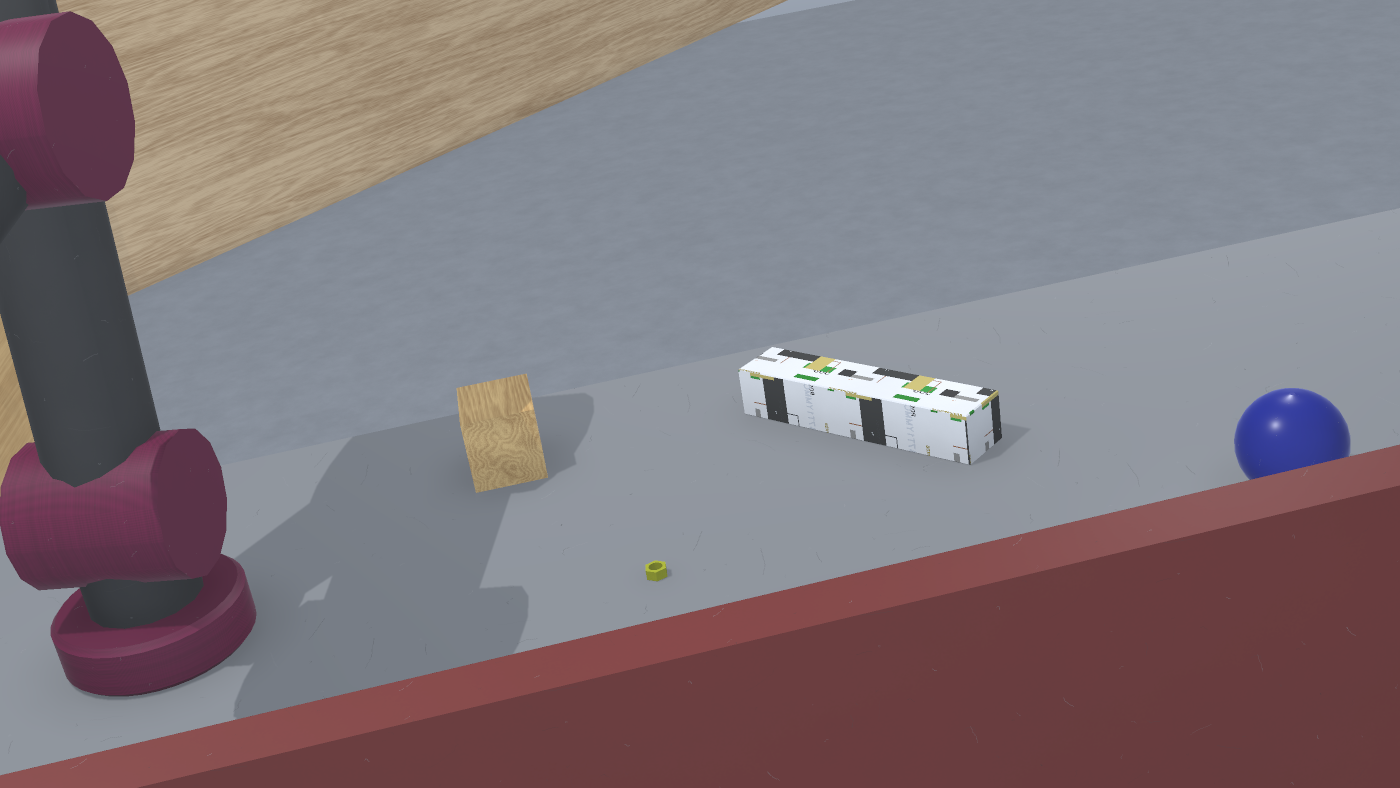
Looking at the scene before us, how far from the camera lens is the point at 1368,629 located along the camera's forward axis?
0.471 meters

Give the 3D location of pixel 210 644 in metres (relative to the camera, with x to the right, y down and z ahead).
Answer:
(-0.298, 0.153, 1.011)

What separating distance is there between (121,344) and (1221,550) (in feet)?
2.327

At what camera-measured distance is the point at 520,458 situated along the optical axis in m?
1.174

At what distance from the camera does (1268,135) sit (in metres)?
3.734

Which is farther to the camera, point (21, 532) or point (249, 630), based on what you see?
point (249, 630)

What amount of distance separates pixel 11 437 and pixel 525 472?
1.411 m

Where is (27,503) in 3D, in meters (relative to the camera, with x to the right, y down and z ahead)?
(-0.395, 0.064, 0.976)

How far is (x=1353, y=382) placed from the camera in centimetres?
113.4

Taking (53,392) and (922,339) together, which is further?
(922,339)

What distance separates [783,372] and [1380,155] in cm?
274.6

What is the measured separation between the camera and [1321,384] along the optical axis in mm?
1138

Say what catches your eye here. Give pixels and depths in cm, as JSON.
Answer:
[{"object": "ball", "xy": [1289, 433], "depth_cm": 97.6}, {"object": "box", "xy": [872, 404], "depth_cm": 114.2}]

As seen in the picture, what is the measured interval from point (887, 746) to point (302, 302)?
3.374 metres

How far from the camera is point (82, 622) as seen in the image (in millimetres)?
1024

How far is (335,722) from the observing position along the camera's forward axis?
42.6 centimetres

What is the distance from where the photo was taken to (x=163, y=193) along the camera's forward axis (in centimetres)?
392.9
